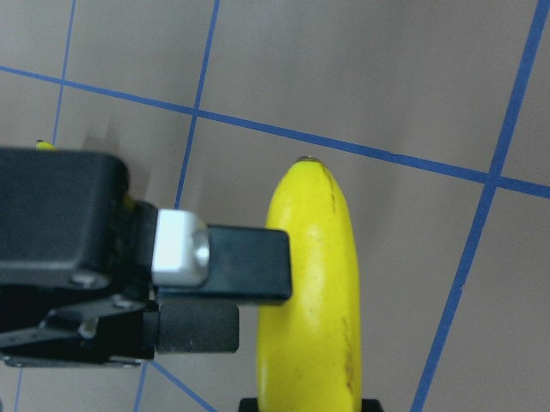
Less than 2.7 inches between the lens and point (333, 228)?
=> no
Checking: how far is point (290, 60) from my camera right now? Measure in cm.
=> approximately 49 centimetres
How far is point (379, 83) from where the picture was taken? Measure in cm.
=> approximately 42 centimetres
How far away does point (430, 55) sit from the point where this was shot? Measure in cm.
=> approximately 39 centimetres
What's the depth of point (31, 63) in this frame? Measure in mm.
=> approximately 925 millimetres
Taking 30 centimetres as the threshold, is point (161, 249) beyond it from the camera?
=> no
